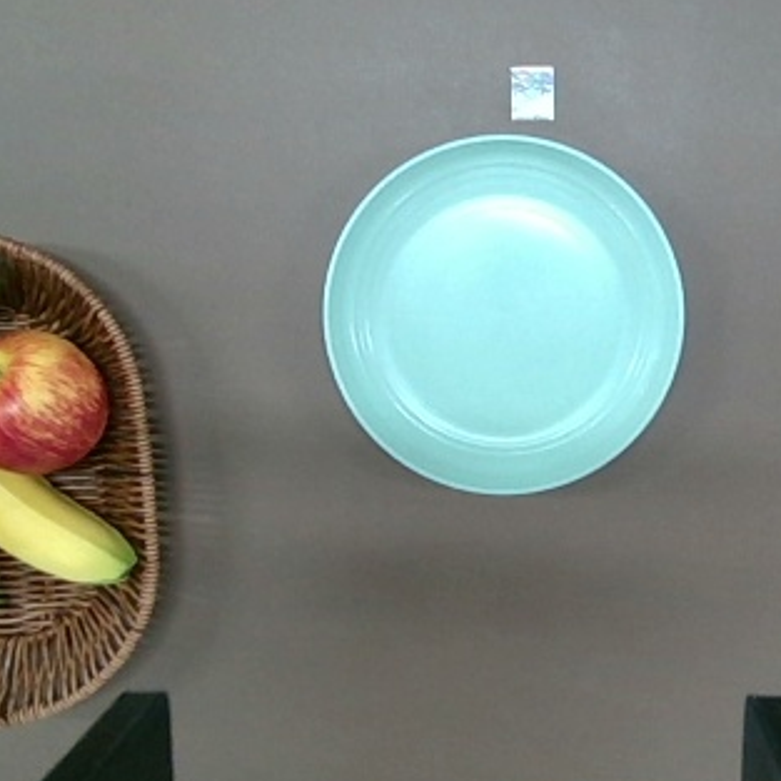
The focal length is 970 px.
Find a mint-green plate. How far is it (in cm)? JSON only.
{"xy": [505, 303], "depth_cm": 54.8}
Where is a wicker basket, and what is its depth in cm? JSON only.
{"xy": [56, 637], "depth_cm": 55.9}
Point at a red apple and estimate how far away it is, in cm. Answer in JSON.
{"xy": [23, 400], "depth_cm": 48.4}
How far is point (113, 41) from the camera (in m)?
0.536
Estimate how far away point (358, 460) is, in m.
0.562
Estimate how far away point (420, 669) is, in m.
0.575
